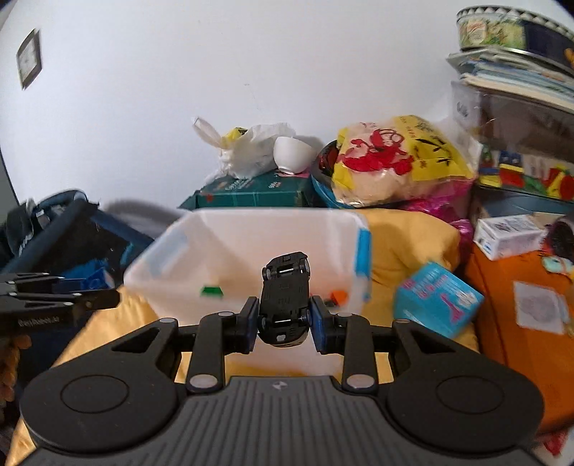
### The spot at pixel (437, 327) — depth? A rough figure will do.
27 centimetres

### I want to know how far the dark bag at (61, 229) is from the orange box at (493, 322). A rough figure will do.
87 centimetres

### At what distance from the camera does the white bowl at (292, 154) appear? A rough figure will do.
57 centimetres

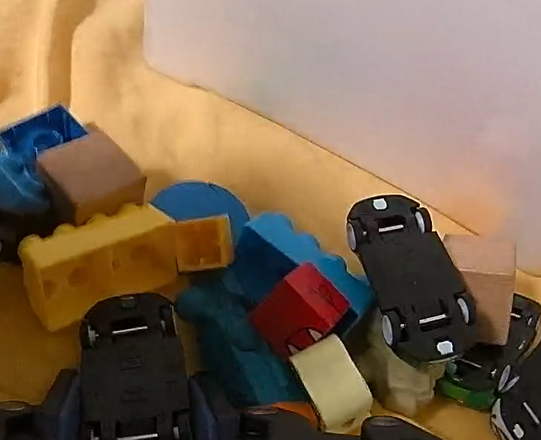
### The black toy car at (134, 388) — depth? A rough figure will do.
13 centimetres

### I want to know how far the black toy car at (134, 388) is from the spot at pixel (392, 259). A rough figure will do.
9 centimetres

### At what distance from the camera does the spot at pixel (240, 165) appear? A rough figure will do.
24 centimetres

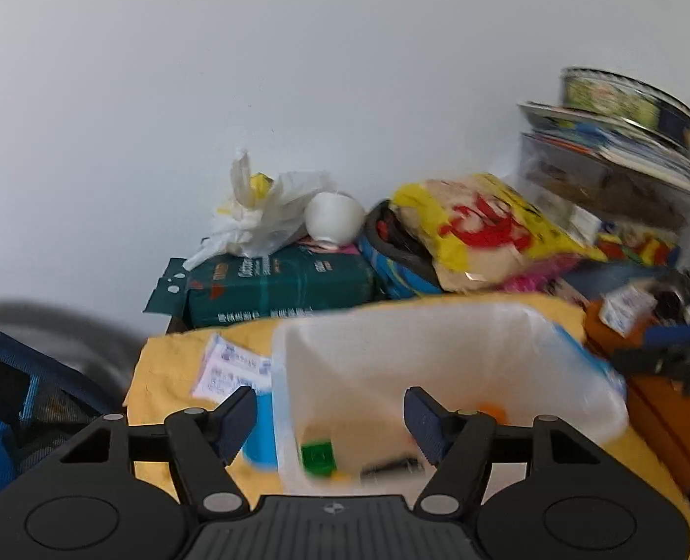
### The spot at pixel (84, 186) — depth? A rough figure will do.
54 centimetres

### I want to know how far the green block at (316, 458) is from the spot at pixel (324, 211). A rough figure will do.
35 centimetres

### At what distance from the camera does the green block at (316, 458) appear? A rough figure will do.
32 centimetres

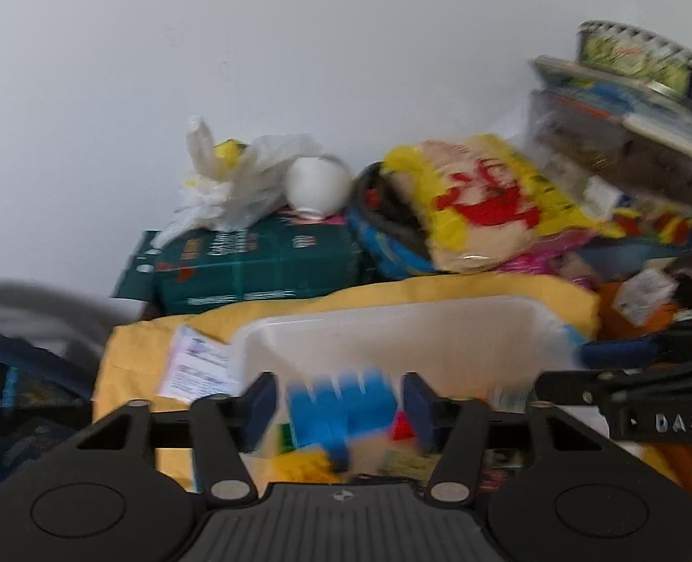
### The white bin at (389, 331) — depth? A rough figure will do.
30 centimetres

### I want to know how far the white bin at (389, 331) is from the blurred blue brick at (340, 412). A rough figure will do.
17 centimetres

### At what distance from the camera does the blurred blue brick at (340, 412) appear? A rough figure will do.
13 centimetres

